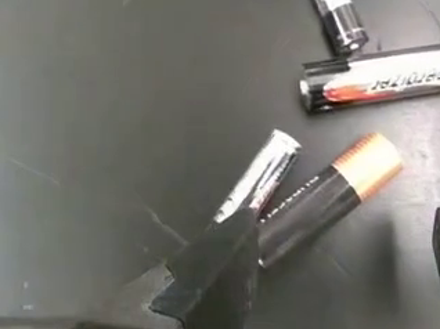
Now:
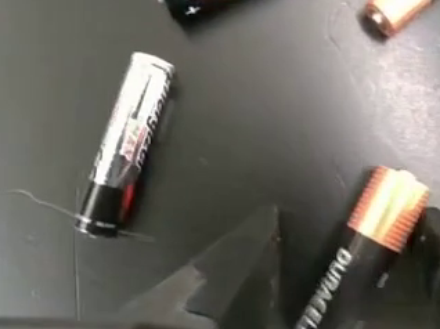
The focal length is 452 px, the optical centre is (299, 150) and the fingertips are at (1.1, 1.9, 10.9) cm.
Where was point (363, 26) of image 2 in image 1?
out of view
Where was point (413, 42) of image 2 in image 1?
out of view
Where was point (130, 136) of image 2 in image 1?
[257, 195]
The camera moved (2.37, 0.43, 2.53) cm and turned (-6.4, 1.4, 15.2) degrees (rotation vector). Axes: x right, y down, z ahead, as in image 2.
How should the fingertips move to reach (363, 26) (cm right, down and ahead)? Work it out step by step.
Match in image 1: out of view, so can't triangulate
Depth by eye ≈ 11.0 cm
Right of the camera = (x − centre x) × depth / focal length = (363 − 299) × 11.0 / 452 = 1.6 cm
Down from the camera = (y − centre y) × depth / focal length = (26 − 150) × 11.0 / 452 = -3.0 cm
From the fingertips = (right, down, depth) − fingertips = (1.6, -3.0, 11.0) − (1.1, 1.9, 10.9) = (0.5, -4.9, 0.1) cm
Between the fingers? no
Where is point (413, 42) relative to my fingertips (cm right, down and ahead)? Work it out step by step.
Match in image 1: out of view, so can't triangulate
Depth by eye ≈ 11.0 cm
Right of the camera = (x − centre x) × depth / focal length = (413 − 299) × 11.0 / 452 = 2.8 cm
Down from the camera = (y − centre y) × depth / focal length = (42 − 150) × 11.0 / 452 = -2.6 cm
From the fingertips = (right, down, depth) − fingertips = (2.8, -2.6, 11.0) − (1.1, 1.9, 10.9) = (1.7, -4.5, 0.1) cm
Between the fingers? no
